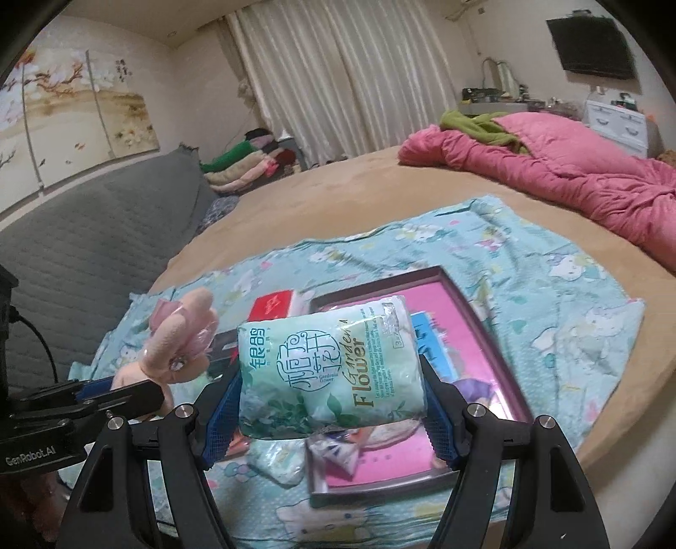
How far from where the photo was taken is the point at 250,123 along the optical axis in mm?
2296

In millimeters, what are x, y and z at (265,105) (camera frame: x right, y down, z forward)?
(-707, -1914, 2166)

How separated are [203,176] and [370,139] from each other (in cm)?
181.3

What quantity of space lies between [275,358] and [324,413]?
28 millimetres

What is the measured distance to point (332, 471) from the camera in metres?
0.217

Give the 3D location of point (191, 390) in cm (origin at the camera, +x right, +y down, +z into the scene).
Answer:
(-24.5, 17.5, 38.0)

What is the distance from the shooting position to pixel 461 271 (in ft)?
1.366

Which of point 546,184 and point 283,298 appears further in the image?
point 546,184

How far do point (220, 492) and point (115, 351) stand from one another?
1.761 ft

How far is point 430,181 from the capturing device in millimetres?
830

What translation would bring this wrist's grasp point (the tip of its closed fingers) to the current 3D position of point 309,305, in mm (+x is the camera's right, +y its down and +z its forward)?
(-38, -10, 284)

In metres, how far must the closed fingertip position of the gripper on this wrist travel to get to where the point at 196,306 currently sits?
0.090

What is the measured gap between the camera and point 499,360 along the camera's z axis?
24.4 centimetres

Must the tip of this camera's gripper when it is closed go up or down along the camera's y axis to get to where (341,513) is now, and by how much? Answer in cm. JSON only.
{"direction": "down", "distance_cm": 18.0}

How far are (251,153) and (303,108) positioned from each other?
1059mm

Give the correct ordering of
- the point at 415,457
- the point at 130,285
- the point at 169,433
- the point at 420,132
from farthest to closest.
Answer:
the point at 420,132 > the point at 130,285 > the point at 415,457 > the point at 169,433

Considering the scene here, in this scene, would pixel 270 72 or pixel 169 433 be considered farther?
pixel 270 72

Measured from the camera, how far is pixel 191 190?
143.3 cm

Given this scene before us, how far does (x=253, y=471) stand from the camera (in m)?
0.243

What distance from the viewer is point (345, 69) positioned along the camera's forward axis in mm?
2034

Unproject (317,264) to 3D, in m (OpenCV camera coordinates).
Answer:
(-0.035, -0.056, 0.596)

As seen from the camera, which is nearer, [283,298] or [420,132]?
[283,298]

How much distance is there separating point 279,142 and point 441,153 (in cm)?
202.2

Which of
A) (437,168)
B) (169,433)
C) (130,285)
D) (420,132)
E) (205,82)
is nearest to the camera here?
(169,433)

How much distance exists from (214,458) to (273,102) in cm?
297.5

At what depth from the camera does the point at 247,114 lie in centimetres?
223.8

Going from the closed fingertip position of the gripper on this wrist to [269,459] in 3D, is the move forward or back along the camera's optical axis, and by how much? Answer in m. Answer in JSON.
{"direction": "forward", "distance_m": 0.107}
